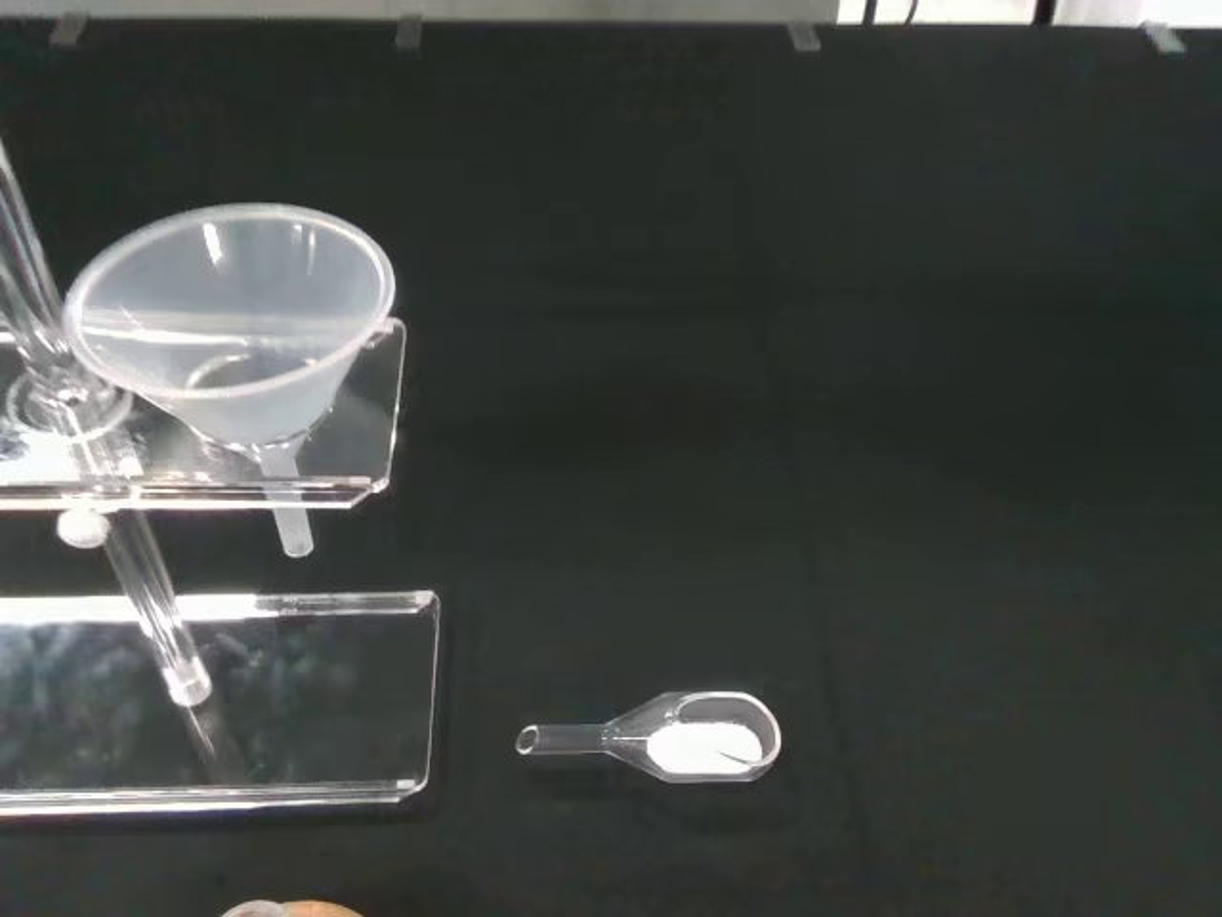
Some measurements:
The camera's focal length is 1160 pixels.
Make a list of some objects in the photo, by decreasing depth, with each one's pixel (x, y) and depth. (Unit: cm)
clear acrylic stand: [151, 698]; 48.6 cm
clear plastic scoop: [715, 736]; 47.8 cm
clear glass tube: [134, 554]; 41.3 cm
clear plastic funnel: [243, 323]; 36.0 cm
clear glass tube: [29, 298]; 32.9 cm

